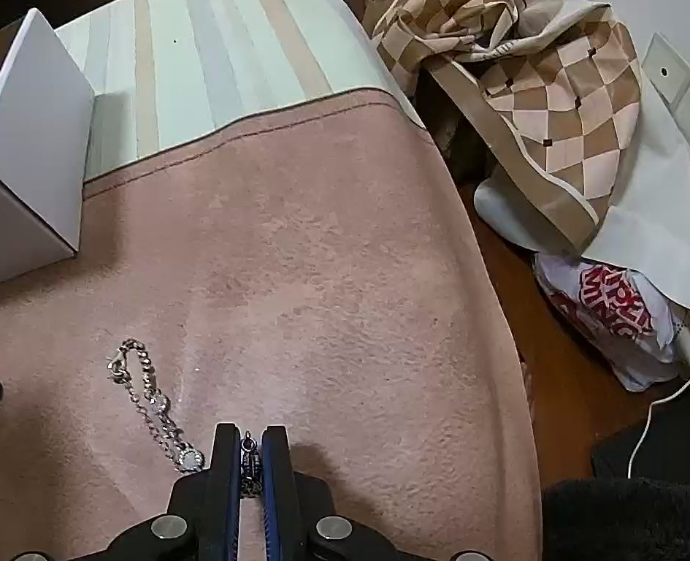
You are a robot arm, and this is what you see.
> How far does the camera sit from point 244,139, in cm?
19.0 centimeters
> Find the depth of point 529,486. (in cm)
15.1 centimeters
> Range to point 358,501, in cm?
12.5 centimeters
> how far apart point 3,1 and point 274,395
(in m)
2.541 meters
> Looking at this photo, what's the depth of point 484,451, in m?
0.131 meters
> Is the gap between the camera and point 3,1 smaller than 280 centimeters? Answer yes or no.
yes
